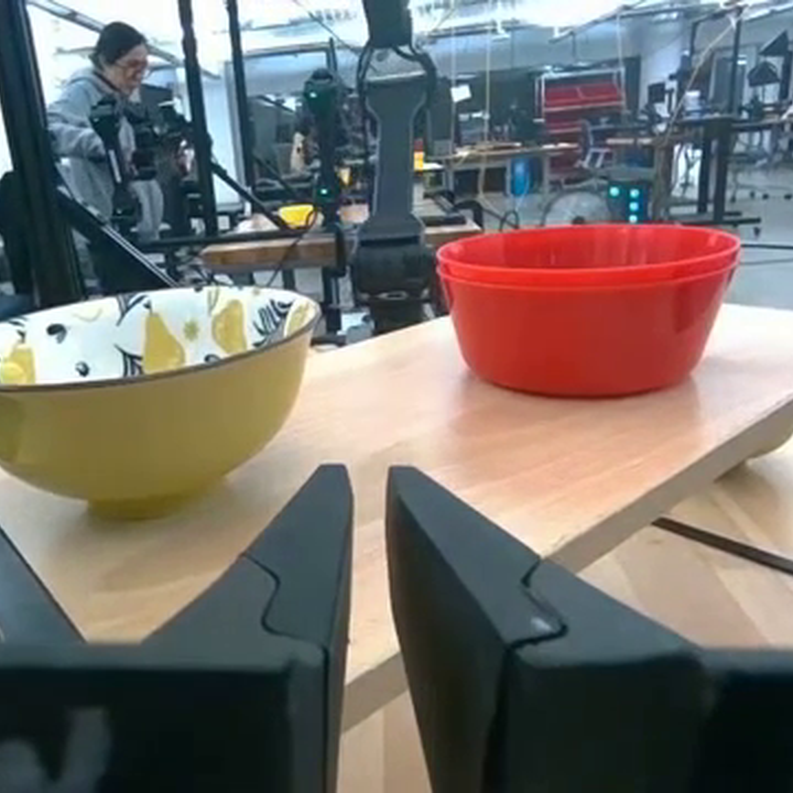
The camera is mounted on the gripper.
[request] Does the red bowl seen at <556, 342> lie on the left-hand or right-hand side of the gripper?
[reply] Right
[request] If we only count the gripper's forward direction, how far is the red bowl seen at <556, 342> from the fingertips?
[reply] Approximately 16.5 centimeters
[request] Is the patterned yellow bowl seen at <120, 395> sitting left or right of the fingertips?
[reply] Left
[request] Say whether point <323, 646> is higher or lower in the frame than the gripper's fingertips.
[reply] Lower
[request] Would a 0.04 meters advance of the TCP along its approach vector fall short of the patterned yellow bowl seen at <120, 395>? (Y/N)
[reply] Y
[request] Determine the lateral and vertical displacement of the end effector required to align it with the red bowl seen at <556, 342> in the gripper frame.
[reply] Right by 8.5 centimeters, down by 2.0 centimeters
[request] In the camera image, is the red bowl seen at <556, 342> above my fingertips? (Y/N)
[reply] Y
